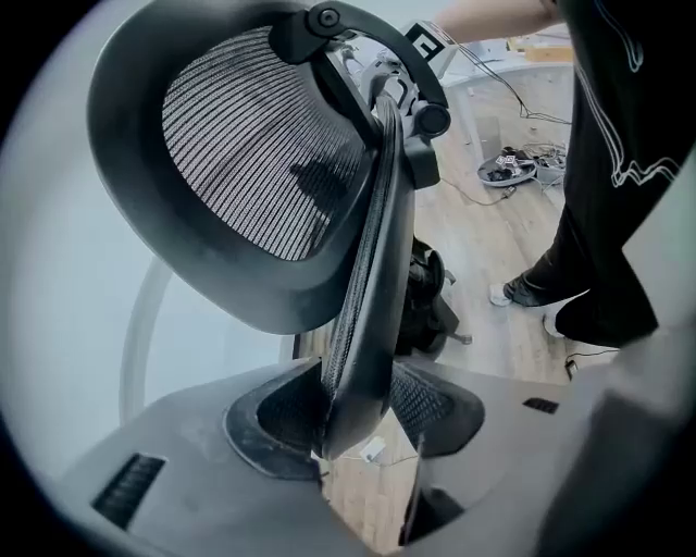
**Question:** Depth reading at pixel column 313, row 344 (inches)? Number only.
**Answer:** 55.0

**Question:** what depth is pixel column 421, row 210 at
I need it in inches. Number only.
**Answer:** 49.2

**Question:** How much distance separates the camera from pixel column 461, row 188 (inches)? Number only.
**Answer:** 41.3

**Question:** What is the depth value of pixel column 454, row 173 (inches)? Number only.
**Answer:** 44.5

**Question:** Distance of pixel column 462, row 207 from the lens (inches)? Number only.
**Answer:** 39.7

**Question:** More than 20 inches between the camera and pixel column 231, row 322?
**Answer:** yes

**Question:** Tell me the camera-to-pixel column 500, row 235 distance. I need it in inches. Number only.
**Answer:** 30.9

